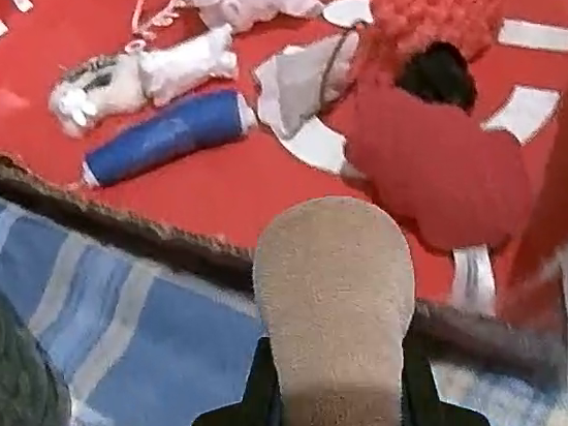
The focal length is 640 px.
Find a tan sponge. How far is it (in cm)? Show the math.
Position in the image: (334, 321)
Endpoints: (266, 333), (409, 325)
Size in the image = sqrt((409 - 266)**2 + (333 - 325)**2) = 143 px
True size ~ 2.4 cm
Depth = focal length * true size / size in the image = 640 * 2.4 / 143 = 10.7 cm
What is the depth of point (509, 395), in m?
0.177
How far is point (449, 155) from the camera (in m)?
0.208
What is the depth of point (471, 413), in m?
0.095
